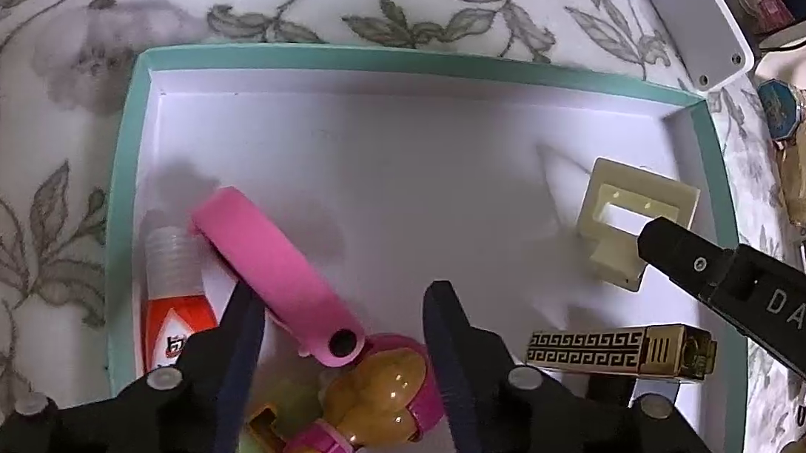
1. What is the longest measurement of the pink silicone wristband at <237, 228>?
About 6.0 centimetres, I think.
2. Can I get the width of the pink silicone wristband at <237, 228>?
I'd put it at 1.5 centimetres.
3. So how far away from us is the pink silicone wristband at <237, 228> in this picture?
11.6 centimetres from the camera.
